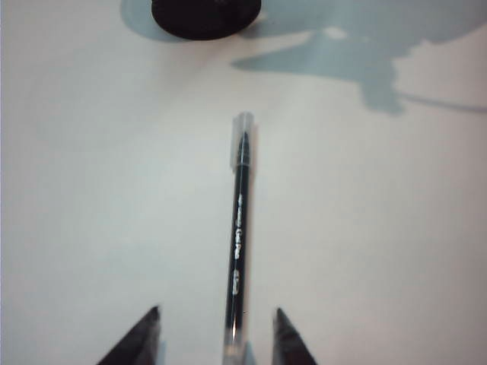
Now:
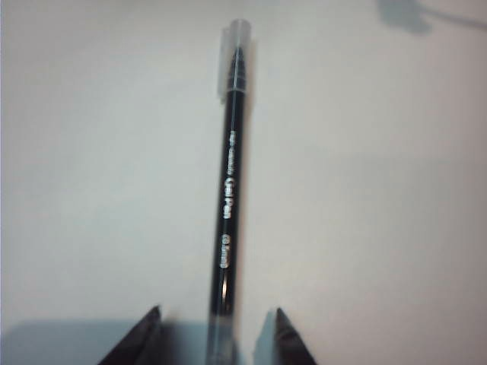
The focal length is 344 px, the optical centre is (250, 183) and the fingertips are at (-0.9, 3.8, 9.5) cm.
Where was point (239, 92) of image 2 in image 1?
[244, 166]
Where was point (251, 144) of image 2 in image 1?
[255, 204]
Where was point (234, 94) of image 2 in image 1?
[241, 167]
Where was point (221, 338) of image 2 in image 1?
[234, 345]
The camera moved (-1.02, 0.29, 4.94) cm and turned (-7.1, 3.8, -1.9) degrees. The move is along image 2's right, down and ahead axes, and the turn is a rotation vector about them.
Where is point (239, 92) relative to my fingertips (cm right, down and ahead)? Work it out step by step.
In image 1: (244, 166)
Lens distortion: small
With the camera's turn undone = (244, 166) rotated by (7.1, -3.8, 1.9) degrees = (222, 122)
Parallax in y = 122 - 92 = 30 px
Pixels from centre = 122 - 183 = -61 px
Depth = (focal length * move down - pixels from centre * move ahead) / parallax = (344 * 0.29 - (-61) * 4.94) / 30 = (99.76 - (-301.34)) / 30 = 401.1 / 30 = 13.4 cm
Right of the camera = (x - centre x) * depth / focal length = (239 - 250) * 13.4 / 344 = -0.4 cm
Down from the camera = (y - centre y) * depth / focal length = (92 - 183) * 13.4 / 344 = -3.5 cm
From the fingertips = (right, down, depth) - fingertips = (-0.4, -3.5, 13.4) - (-0.9, 3.8, 9.5) = (0.5, -7.3, 3.9) cm
Between the fingers? no
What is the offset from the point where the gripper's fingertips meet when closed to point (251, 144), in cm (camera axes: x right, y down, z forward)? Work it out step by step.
In image 1: (255, 204)
Lens distortion: small
With the camera's turn undone = (255, 204) rotated by (7.1, -3.8, 1.9) degrees = (232, 161)
Parallax in x = 232 - 251 = -19 px
Pixels from centre = 232 - 250 = -18 px
Depth = (focal length * move right - pixels from centre * move ahead) / parallax = (344 * (-1.02) - (-18) * 4.94) / (-19) = (-350.88 - (-88.92)) / (-19) = -261.96 / (-19) = 13.8 cm
Right of the camera = (x - centre x) * depth / focal length = (251 - 250) * 13.8 / 344 = 0.0 cm
Down from the camera = (y - centre y) * depth / focal length = (144 - 183) * 13.8 / 344 = -1.6 cm
From the fingertips = (right, down, depth) - fingertips = (0.0, -1.6, 13.8) - (-0.9, 3.8, 9.5) = (0.9, -5.4, 4.3) cm
Between the fingers? no
